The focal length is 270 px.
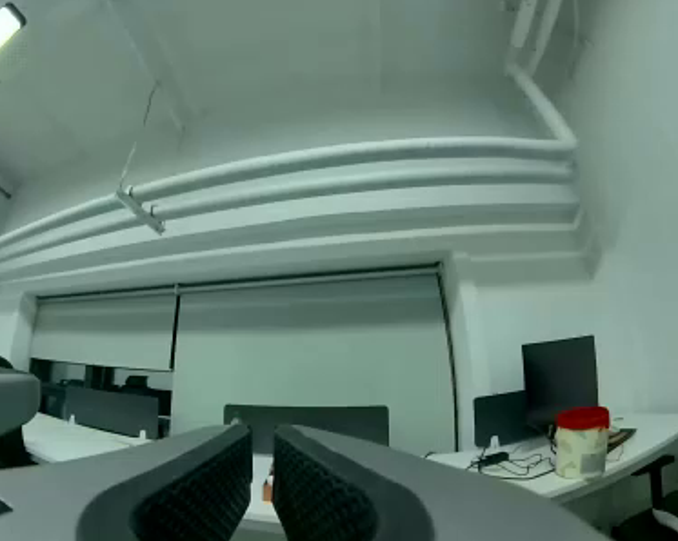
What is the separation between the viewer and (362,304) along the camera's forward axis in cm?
165.4

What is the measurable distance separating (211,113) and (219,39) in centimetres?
63.6

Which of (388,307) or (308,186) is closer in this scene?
(308,186)

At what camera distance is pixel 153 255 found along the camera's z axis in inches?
64.85

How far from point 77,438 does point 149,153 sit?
7.284ft

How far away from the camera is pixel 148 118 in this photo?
6.260 feet

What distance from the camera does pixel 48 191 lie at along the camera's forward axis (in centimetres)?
192.4

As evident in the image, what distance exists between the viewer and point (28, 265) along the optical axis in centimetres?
154.6

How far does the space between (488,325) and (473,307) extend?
12.2 centimetres

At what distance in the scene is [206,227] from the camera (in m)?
1.542

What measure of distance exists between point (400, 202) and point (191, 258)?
1.296m

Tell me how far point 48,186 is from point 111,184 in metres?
1.271

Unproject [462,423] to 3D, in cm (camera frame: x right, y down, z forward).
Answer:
(67.7, 76.9, 132.8)

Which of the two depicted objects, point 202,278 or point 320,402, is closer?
point 320,402

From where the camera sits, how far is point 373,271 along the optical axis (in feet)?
5.573

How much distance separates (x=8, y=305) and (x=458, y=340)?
394.4cm

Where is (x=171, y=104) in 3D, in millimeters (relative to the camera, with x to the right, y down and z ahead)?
(-1233, -1369, 1763)

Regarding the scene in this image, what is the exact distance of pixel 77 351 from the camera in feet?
5.099

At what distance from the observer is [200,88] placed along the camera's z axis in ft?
5.967

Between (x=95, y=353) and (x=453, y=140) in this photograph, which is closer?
(x=453, y=140)

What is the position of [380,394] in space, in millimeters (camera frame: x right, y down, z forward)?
(250, 668, 1457)
